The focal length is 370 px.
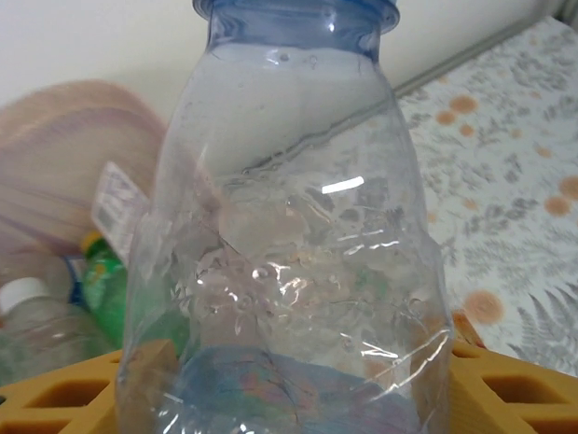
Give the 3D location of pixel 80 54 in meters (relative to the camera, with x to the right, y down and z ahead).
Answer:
(-0.223, -0.174, 0.389)

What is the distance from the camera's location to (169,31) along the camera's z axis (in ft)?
1.368

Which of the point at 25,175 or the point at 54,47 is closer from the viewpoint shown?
the point at 25,175

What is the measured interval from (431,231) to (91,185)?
39.7cm

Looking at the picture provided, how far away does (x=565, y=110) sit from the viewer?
1.796ft

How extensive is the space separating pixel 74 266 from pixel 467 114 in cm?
57.2

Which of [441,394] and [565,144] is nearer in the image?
[441,394]

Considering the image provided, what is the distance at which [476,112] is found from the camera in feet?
1.876

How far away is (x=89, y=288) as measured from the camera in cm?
27.0

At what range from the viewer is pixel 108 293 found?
262 mm

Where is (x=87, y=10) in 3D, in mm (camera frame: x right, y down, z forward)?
(-202, -207, 364)

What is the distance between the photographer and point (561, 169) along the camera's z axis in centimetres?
49.9

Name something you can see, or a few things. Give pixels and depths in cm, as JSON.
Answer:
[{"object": "green bottle", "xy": [103, 285], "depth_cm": 26.5}, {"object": "white-capped bottle", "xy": [24, 313], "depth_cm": 26.4}]

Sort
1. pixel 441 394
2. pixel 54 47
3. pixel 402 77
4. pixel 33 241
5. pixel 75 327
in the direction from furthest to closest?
pixel 402 77, pixel 54 47, pixel 33 241, pixel 75 327, pixel 441 394

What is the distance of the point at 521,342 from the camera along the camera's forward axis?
0.399 metres

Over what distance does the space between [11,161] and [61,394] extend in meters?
0.270

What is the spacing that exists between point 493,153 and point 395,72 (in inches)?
9.11

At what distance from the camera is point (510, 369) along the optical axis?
0.235 feet
